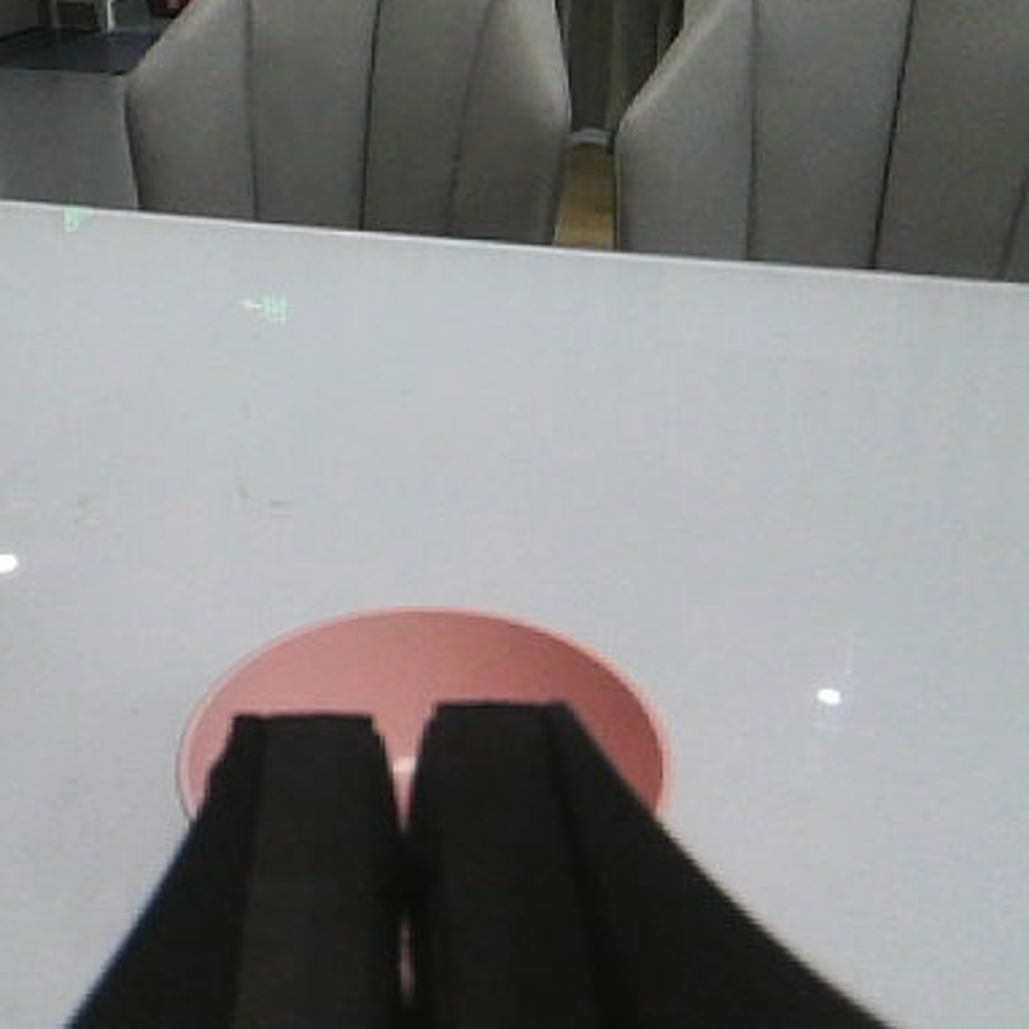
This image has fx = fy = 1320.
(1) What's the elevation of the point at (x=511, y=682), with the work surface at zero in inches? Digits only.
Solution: 1.6
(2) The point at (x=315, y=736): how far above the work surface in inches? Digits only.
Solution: 9.0
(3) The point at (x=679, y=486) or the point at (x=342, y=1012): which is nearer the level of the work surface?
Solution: point at (x=679, y=486)
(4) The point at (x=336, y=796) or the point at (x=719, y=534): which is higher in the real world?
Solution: point at (x=336, y=796)
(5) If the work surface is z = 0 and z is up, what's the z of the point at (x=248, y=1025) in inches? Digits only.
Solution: 9.2
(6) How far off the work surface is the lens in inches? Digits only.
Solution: 11.7
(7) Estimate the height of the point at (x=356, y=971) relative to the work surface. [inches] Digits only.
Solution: 9.1
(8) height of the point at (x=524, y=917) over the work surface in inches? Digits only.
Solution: 9.0
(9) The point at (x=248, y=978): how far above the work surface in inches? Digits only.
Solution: 9.2
